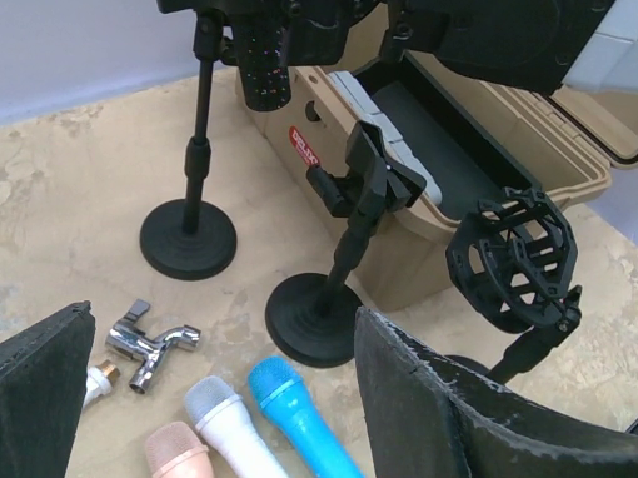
### Does the hand show up to the left of the black microphone @ [258, 31] in the frame? Reply YES or NO.
YES

### Answer right or left: which side of the gripper is the pink microphone @ [177, 453] on in the image?
left

### If the robot picked up the black microphone @ [258, 31] and carried it to the pink microphone @ [177, 453], would that object end up farther from the camera or closer to it than where it started?
farther

